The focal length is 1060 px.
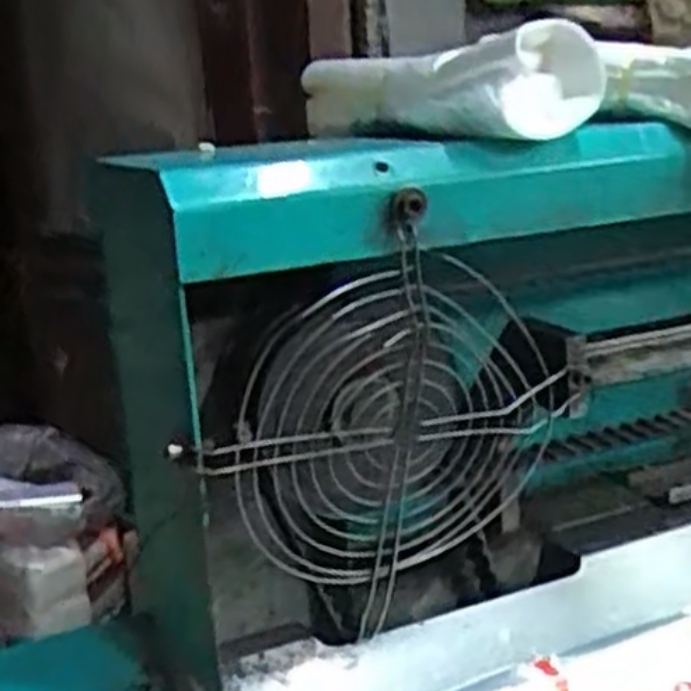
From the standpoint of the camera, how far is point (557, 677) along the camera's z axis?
0.552 m

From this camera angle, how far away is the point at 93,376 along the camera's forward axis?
6.615 ft

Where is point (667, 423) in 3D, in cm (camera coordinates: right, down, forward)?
(19.0, 4.6, 62.2)

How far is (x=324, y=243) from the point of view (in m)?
0.467

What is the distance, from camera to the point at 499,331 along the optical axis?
21.26 inches

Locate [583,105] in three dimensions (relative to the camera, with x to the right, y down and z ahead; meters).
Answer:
(0.114, -0.114, 0.506)

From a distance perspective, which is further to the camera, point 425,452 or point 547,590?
point 547,590

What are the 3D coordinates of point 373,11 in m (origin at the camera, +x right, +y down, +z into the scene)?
(0.037, -0.439, 1.402)

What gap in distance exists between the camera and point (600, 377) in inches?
22.88

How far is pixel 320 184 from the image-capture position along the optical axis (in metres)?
0.466

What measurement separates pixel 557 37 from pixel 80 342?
64.51 inches

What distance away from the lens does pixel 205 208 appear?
1.443 ft

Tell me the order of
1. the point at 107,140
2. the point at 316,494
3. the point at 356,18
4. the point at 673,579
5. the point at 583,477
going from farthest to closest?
the point at 107,140 → the point at 356,18 → the point at 583,477 → the point at 673,579 → the point at 316,494

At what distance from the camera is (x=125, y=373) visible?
196.2 centimetres

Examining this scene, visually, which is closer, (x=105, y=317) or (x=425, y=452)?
(x=425, y=452)

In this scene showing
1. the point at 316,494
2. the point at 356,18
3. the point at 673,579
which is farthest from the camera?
the point at 356,18

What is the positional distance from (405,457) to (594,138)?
187 mm

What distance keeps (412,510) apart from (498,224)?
151 millimetres

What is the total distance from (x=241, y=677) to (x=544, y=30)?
34.7 cm

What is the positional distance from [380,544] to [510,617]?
0.371 feet

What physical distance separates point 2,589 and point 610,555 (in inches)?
54.97

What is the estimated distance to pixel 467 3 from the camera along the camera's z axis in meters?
1.541
